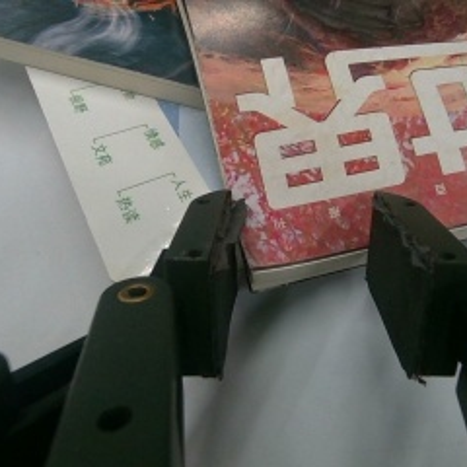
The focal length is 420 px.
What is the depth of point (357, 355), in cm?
11.2
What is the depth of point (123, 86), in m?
0.13
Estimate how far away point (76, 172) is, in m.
0.12
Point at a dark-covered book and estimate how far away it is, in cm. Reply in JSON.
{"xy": [59, 39], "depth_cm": 13.3}
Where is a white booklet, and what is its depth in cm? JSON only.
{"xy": [111, 166], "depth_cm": 11.7}
